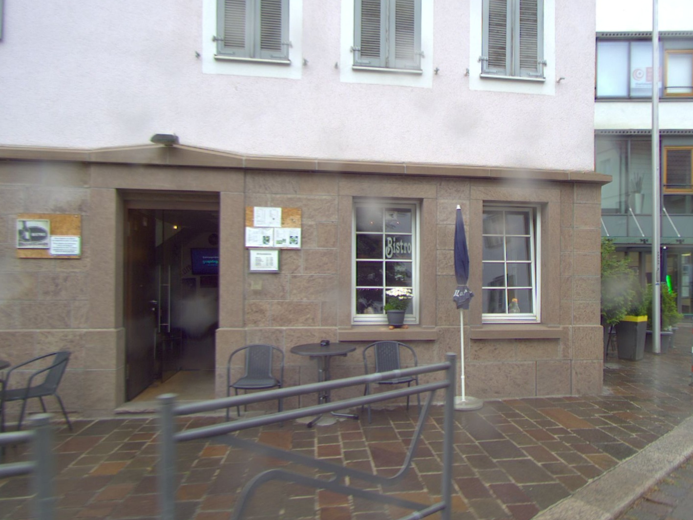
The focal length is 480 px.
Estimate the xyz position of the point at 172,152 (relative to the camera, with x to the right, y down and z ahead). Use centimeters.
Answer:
(-183, -109, 531)

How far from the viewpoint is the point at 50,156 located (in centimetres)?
526

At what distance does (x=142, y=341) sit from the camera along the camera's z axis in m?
6.30

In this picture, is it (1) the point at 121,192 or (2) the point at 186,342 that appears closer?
(1) the point at 121,192

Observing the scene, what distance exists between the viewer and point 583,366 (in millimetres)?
5647

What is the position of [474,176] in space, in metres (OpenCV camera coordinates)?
(1.53, -0.95, 5.62)

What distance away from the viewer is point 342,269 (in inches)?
217

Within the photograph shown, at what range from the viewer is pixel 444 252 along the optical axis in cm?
559

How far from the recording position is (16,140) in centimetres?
533

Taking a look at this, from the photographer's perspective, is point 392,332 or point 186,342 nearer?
point 392,332

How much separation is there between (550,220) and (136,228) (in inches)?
194

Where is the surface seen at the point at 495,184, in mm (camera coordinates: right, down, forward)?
(1794, -872, 5660)

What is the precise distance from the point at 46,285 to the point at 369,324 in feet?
11.3

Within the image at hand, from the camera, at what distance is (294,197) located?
5501 millimetres

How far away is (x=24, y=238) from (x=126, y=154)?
1.34m

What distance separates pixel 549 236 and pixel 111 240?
16.5ft

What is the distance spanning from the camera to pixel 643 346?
897 centimetres

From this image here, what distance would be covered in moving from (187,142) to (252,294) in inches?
68.9

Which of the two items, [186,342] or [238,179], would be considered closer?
[238,179]

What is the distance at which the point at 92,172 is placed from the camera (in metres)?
5.32

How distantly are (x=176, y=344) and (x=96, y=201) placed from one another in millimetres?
5615
